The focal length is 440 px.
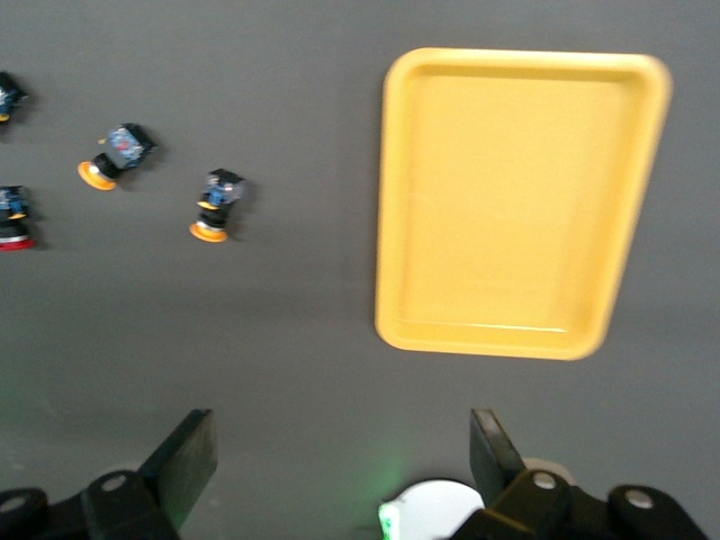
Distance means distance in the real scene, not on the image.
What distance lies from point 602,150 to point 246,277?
43.3 cm

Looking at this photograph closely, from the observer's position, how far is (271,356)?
595 millimetres

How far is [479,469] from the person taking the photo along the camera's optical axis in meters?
0.136

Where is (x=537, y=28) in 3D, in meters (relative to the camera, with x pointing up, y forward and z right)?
(0.237, 0.420, 0.169)

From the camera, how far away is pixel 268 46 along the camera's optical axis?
447mm

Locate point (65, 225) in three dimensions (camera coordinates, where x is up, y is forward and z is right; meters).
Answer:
(0.059, 0.548, -0.377)

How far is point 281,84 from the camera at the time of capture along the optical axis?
0.460 meters

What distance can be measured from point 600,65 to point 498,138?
11.0 cm

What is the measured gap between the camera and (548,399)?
584 millimetres

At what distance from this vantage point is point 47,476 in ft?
2.390

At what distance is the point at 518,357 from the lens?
56.2 centimetres

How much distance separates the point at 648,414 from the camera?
22.84 inches

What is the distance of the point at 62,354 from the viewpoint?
2.057 feet

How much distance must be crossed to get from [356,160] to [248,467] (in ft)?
1.657

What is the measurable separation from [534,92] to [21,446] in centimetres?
90.8

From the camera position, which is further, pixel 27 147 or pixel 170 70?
pixel 27 147

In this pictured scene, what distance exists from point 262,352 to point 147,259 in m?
0.192

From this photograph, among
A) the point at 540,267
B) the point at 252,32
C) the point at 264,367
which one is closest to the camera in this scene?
the point at 252,32

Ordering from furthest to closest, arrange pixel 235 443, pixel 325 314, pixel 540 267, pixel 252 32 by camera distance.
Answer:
pixel 235 443 > pixel 325 314 > pixel 540 267 > pixel 252 32

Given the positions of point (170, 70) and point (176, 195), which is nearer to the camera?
point (170, 70)

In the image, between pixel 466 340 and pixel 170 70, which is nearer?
pixel 170 70

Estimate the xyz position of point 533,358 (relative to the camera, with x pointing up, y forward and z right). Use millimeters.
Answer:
(-112, 561, 221)

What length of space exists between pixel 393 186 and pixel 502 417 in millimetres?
364
